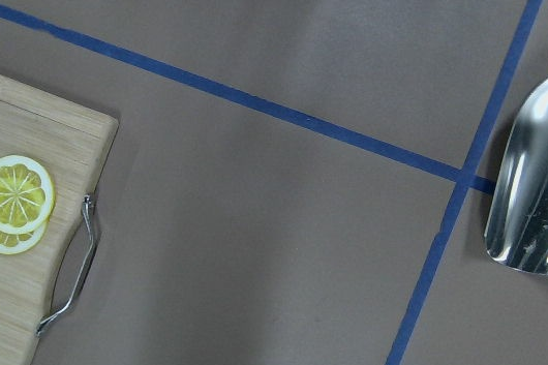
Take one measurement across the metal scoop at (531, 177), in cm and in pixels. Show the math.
Real span ≈ 12.2 cm
Endpoints: (531, 93), (531, 272)
Apparent span = 272 - 93 = 179 px
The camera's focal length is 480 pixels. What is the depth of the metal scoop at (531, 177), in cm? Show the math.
Distance from the camera = focal length · real span / apparent span = 480 · 12.2 / 179 = 32.7 cm
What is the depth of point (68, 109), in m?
0.361
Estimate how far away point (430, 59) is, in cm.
35.1
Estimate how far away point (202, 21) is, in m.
0.367
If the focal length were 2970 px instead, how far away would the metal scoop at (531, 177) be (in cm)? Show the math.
Distance from the camera = focal length · real span / apparent span = 2970 · 12.2 / 179 = 202.4 cm
